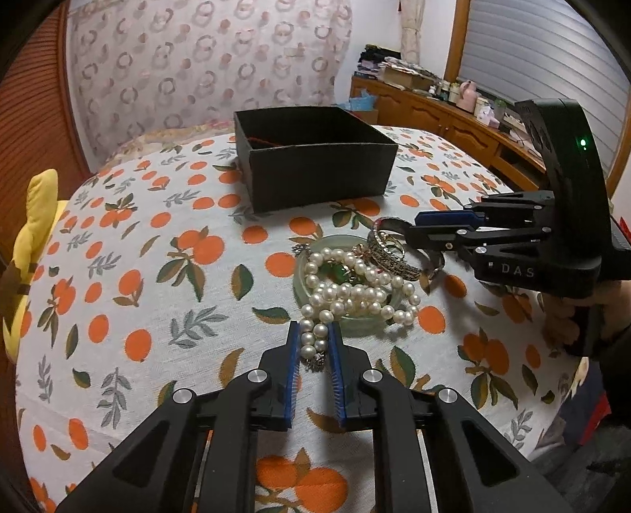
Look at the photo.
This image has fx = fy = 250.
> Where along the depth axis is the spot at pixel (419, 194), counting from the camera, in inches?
9.7 in.
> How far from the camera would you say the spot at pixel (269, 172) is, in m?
0.171 m.
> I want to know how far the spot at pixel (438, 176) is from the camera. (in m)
0.290 m.
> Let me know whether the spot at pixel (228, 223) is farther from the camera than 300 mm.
No.
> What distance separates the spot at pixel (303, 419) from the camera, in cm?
9.9 cm.
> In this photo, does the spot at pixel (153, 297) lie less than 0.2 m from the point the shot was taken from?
Yes.
